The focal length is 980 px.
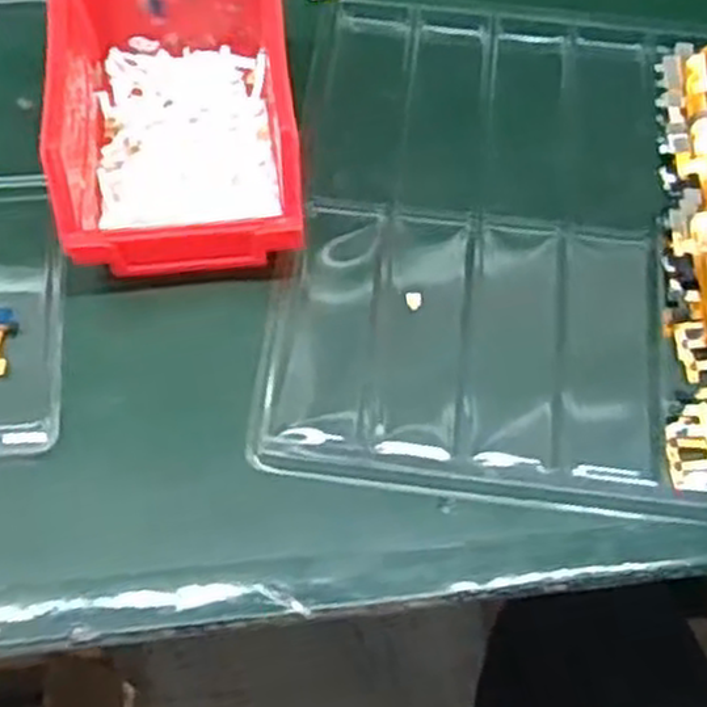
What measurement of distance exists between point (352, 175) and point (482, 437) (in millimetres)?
146

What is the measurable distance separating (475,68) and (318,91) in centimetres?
8.6

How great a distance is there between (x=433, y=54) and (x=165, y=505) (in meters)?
0.278

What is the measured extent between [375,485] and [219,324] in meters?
0.105

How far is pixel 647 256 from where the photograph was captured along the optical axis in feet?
1.492

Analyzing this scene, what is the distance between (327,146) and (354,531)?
0.198 m

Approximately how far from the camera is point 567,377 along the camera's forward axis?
0.436m

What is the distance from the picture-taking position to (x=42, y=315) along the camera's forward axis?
1.448ft

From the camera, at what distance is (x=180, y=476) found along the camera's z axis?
414 mm

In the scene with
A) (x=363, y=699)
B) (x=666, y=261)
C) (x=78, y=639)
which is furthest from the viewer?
(x=363, y=699)

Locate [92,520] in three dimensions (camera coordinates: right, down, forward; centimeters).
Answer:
(-10.8, 6.9, 40.4)

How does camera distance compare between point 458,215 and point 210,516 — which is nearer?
point 210,516

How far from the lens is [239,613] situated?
1.270ft

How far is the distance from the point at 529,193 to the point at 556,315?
0.067 metres

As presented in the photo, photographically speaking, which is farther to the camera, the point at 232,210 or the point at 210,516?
the point at 232,210

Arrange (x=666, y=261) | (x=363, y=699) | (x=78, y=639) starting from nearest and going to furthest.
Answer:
1. (x=78, y=639)
2. (x=666, y=261)
3. (x=363, y=699)

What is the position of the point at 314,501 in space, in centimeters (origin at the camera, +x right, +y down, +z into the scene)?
(-1.7, 6.2, 41.0)

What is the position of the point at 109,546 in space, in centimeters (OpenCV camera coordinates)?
(-10.0, 7.9, 40.0)

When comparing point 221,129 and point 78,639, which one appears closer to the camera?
point 78,639

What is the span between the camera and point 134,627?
384mm

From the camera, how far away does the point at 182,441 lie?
0.421m

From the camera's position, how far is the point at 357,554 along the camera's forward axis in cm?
39.8

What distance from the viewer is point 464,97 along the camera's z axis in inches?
20.07
